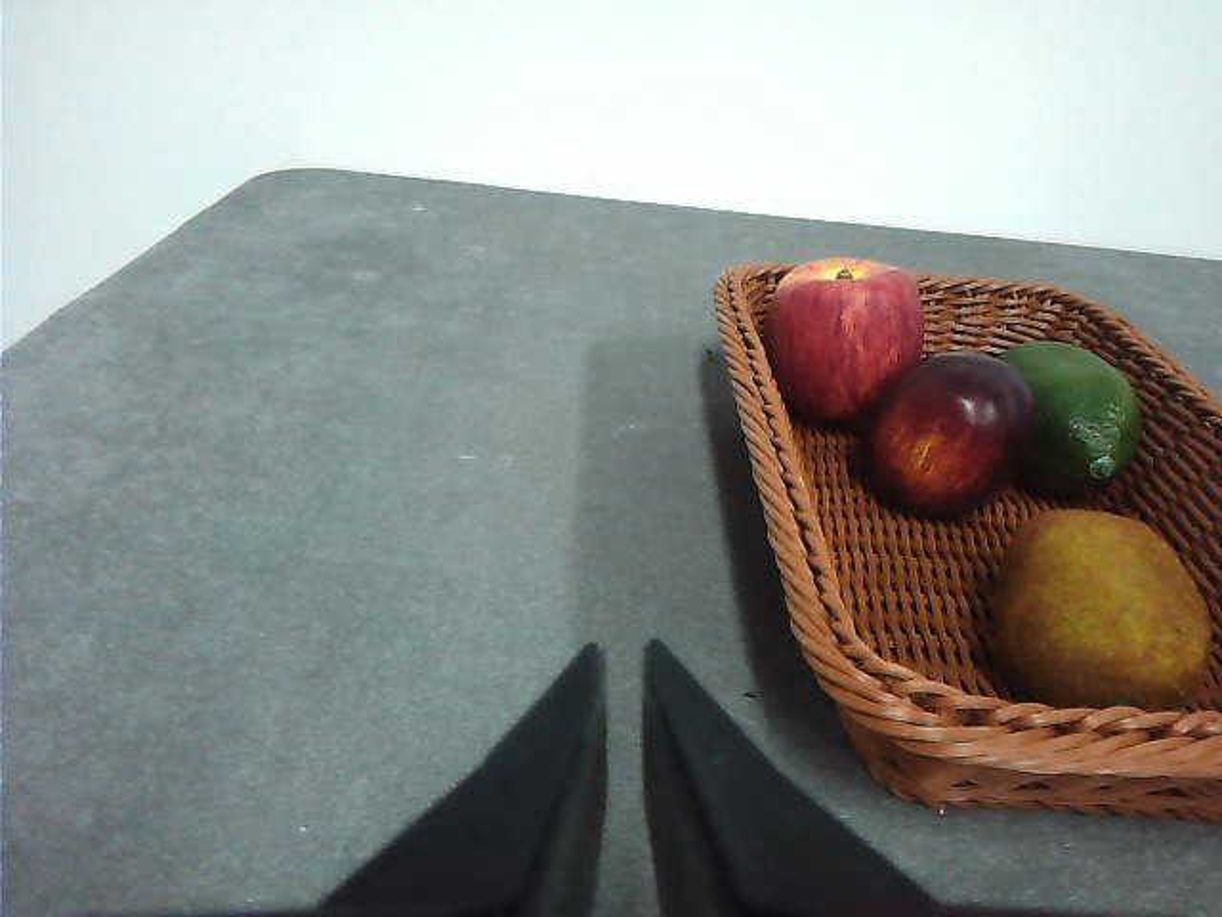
[INFO] the dark red fruit near (949, 430) span across: 68 mm
[INFO] the golden fruit near (1098, 608) vs the dark red fruit near (949, 430) farther: the dark red fruit
